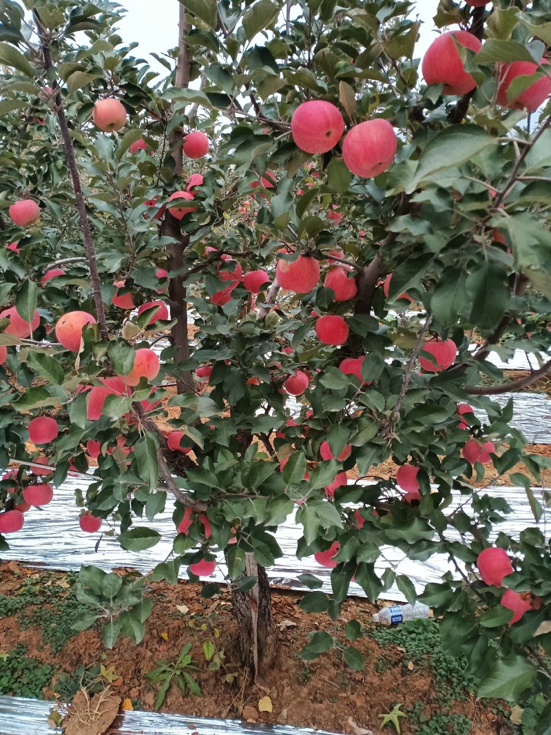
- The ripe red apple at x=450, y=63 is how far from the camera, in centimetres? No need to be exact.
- 87 centimetres
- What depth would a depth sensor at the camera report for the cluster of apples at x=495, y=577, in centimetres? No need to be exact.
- 120 centimetres
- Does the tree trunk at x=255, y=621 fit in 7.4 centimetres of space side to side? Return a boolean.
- false
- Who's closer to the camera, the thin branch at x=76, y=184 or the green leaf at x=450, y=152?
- the green leaf
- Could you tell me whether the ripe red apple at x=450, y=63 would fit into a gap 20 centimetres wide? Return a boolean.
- true
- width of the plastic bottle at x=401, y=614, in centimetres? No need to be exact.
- 6 centimetres
